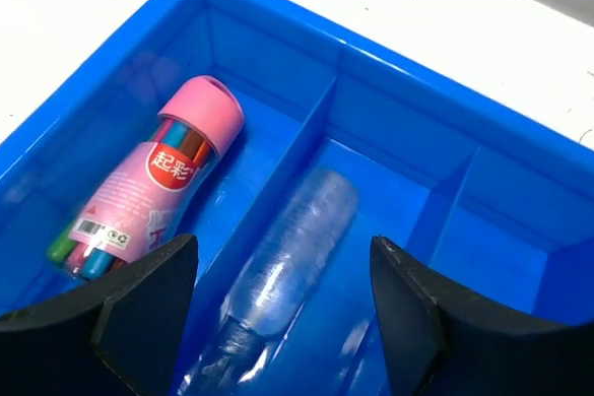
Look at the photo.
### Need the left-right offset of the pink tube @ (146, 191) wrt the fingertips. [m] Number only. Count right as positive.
-0.067

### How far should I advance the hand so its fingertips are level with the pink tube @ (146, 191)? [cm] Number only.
4.3

